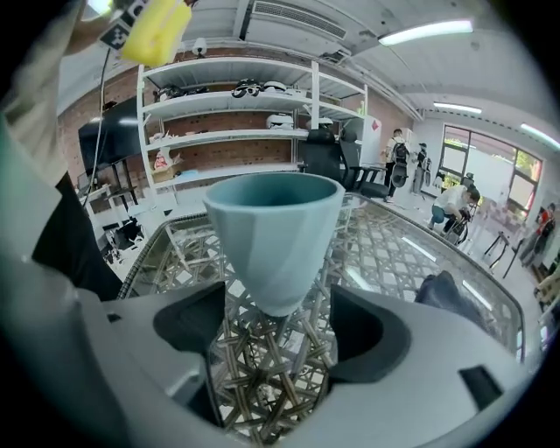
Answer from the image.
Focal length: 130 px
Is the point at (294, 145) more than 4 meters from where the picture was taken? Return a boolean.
false
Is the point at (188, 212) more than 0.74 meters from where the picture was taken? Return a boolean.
true
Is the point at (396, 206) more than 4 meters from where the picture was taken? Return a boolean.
false
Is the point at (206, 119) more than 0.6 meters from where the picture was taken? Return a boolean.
true
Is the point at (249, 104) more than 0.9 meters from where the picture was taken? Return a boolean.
true
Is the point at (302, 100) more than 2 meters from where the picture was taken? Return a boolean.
false
